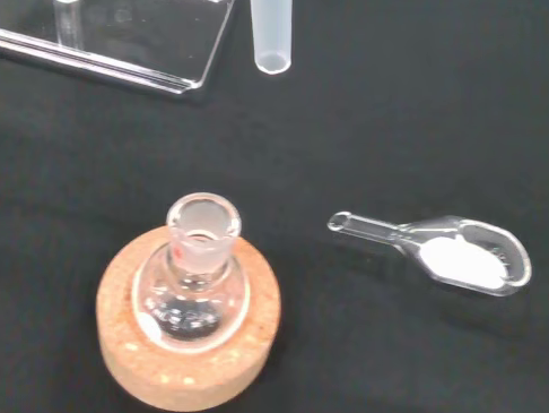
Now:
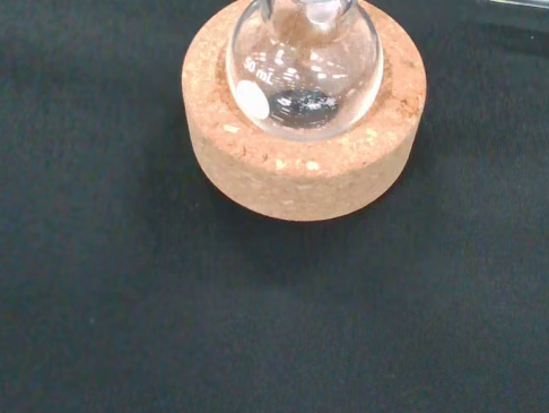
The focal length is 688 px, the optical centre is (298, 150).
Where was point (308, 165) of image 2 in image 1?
[186, 380]
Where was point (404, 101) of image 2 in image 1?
[261, 327]
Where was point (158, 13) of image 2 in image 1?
[85, 220]
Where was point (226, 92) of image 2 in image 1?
[130, 312]
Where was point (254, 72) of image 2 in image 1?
[152, 310]
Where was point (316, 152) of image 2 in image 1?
[192, 369]
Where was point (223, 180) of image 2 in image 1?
[121, 379]
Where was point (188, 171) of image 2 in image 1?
[94, 364]
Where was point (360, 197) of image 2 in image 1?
[224, 396]
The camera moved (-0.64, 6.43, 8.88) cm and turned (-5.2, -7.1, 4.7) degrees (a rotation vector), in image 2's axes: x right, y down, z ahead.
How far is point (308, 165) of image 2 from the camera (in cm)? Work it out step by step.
In image 1: (186, 380)
Lens distortion: small
With the camera's turn undone = (186, 380) rotated by (5.2, 7.1, -4.7) degrees = (290, 315)
Parallax in y = 315 - 165 = 150 px
Pixels from centre = 315 - 150 = 165 px
Depth = (focal length * move down - pixels from centre * move ahead) / parallax = (688 * 6.43 - 165 * 8.88) / 150 = (4423.84 - 1465.2) / 150 = 2958.64 / 150 = 19.7 cm
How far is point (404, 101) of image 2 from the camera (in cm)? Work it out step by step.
In image 1: (261, 327)
Lens distortion: small
With the camera's turn undone = (261, 327) rotated by (5.2, 7.1, -4.7) degrees = (358, 261)
Parallax in y = 261 - 101 = 160 px
Pixels from centre = 261 - 150 = 111 px
Depth = (focal length * move down - pixels from centre * move ahead) / parallax = (688 * 6.43 - 111 * 8.88) / 160 = (4423.84 - 985.68) / 160 = 3438.16 / 160 = 21.5 cm
